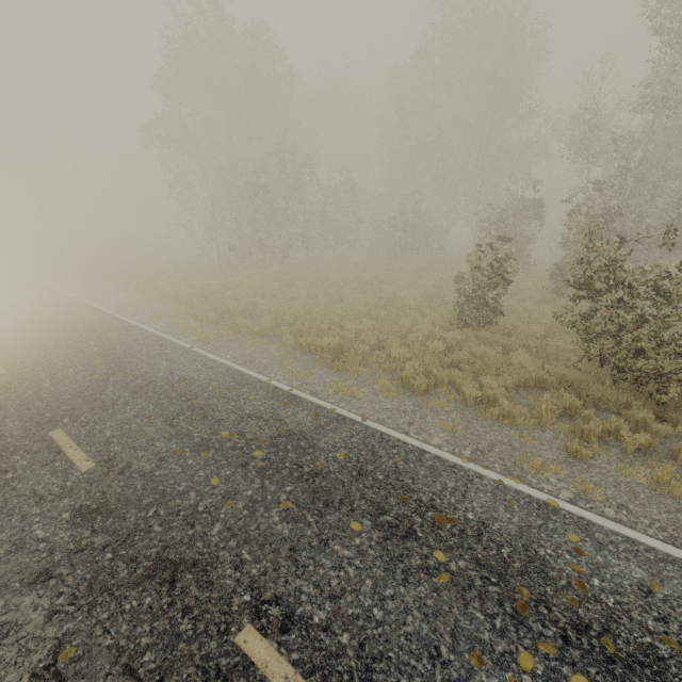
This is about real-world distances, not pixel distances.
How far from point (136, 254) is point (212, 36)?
1473cm

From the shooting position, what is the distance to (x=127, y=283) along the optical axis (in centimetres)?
1644

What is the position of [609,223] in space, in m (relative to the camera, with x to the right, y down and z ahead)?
(10.72, -4.71, 13.64)

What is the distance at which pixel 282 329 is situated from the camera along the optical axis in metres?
10.5

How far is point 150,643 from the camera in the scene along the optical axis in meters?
3.08

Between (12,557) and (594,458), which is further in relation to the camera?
(594,458)

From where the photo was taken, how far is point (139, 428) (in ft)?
19.6

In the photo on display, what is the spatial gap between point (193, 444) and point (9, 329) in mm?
9291

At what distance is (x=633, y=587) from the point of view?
143 inches

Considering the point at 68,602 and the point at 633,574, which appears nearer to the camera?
the point at 68,602

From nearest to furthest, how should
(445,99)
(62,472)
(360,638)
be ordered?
1. (360,638)
2. (62,472)
3. (445,99)

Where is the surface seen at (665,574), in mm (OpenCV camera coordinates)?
(3609, 2602, 3793)

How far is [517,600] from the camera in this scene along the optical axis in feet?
11.4

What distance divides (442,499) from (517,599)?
1355mm

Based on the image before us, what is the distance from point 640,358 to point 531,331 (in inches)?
161

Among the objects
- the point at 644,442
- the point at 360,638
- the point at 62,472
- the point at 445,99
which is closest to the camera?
the point at 360,638

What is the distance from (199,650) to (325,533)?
1.59m

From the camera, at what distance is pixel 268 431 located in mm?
6016

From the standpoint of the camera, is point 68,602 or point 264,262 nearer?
point 68,602

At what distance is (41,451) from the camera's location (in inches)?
213

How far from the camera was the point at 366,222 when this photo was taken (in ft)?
108

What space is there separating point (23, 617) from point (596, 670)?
5.26 m
